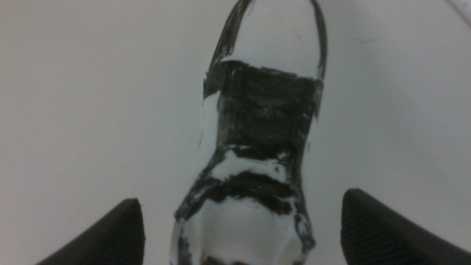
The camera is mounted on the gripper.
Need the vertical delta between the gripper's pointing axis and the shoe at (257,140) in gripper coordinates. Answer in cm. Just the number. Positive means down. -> -2.4
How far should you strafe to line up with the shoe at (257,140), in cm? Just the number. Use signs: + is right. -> 0.5
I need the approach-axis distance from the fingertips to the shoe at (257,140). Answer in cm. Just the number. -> 1.7
